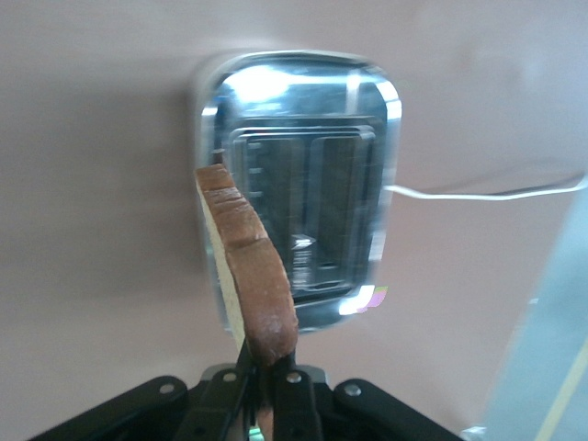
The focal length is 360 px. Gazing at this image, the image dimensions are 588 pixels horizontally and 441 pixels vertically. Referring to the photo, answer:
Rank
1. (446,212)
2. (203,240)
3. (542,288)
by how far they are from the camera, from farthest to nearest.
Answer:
(542,288) → (446,212) → (203,240)

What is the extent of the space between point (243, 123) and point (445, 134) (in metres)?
0.381

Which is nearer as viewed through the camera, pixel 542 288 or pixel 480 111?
pixel 480 111

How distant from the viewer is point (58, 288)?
0.438m

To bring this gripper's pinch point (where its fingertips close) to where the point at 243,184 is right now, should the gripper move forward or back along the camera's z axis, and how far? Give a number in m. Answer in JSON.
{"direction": "forward", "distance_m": 0.104}

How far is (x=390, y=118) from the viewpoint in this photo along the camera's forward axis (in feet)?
0.920

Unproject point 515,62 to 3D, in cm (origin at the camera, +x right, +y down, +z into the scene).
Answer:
(31.8, -23.1, 50.9)

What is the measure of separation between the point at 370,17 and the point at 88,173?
376 millimetres

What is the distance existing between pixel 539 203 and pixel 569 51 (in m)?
0.252

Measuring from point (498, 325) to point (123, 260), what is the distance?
74.6 centimetres

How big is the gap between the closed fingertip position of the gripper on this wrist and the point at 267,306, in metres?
0.054

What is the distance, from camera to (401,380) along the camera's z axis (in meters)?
0.732

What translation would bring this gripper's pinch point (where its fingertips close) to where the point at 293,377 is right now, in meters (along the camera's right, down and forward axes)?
(0.010, -0.008, -0.046)

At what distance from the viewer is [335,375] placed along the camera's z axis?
66.3 cm

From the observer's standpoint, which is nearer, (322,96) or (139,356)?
(322,96)

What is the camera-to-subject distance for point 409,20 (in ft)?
1.440

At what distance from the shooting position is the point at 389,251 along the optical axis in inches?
22.84

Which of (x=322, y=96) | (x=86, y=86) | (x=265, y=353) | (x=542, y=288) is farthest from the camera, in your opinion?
(x=542, y=288)

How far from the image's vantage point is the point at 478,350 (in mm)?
774

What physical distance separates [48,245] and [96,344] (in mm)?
157

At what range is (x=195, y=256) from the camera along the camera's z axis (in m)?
0.478

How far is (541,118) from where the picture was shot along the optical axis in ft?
1.858

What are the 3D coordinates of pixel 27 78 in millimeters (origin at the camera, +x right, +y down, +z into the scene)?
(-265, -141, 347)

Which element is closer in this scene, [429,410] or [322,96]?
[322,96]

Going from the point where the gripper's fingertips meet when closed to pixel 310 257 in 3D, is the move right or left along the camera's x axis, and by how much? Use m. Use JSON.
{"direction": "right", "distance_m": 0.023}

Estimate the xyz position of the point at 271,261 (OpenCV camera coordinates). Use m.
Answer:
(-0.009, 0.014, 0.129)

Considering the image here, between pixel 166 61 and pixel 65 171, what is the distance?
0.540 ft
